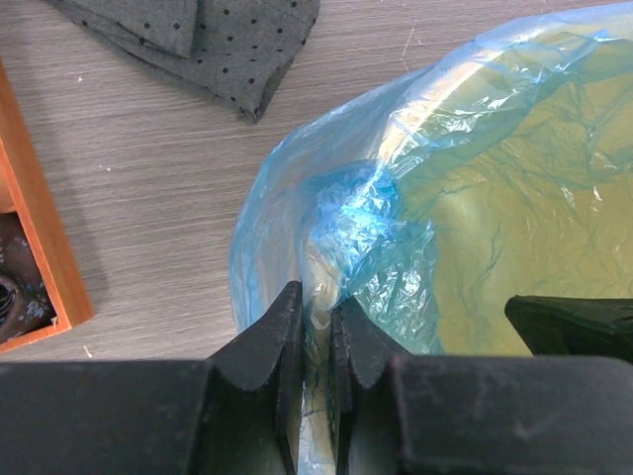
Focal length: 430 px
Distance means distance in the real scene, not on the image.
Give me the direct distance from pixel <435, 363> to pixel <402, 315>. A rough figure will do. 5 inches
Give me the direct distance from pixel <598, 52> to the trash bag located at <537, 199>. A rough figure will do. 7 inches
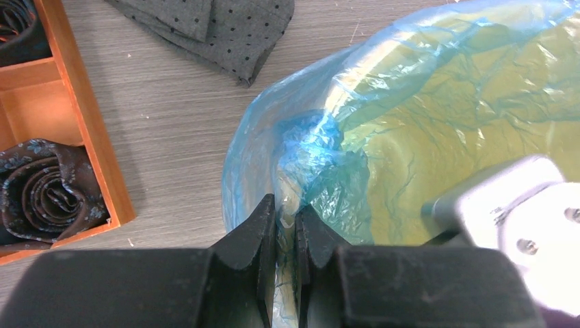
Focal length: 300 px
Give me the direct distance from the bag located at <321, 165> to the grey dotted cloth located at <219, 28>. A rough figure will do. 11 inches
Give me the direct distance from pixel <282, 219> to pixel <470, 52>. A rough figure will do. 6 inches
